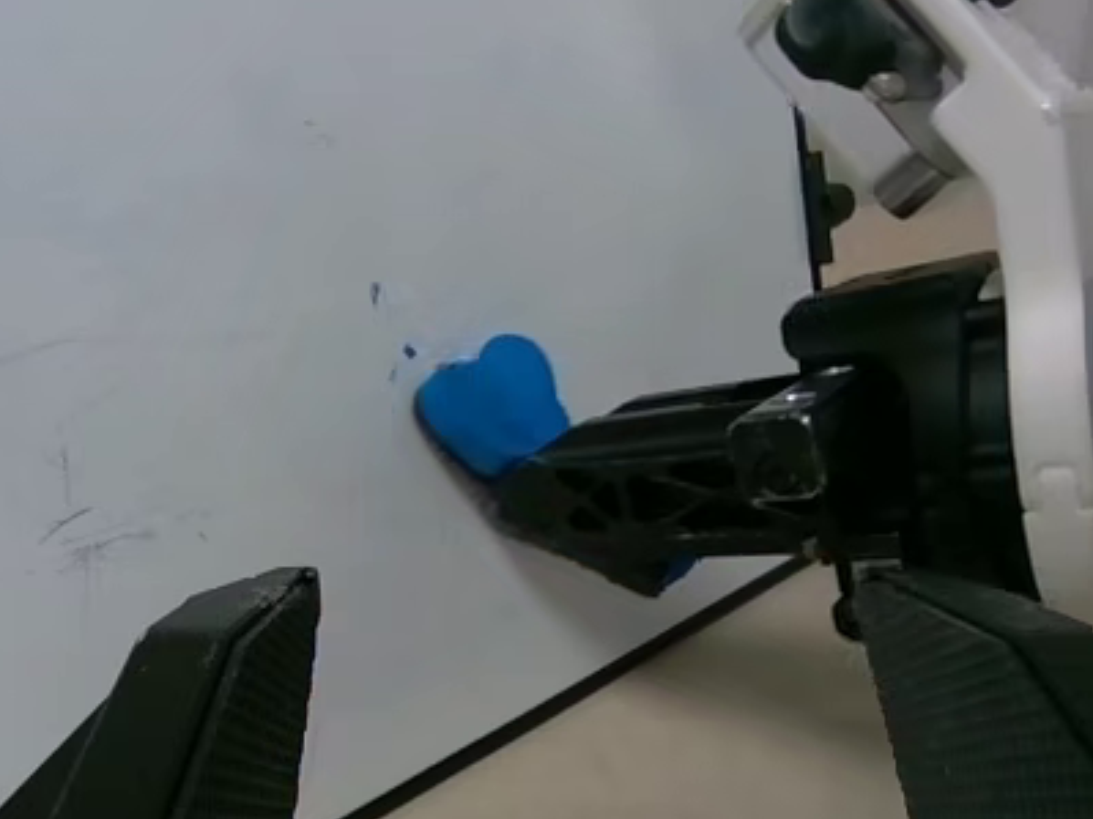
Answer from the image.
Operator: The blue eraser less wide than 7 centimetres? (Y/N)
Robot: Y
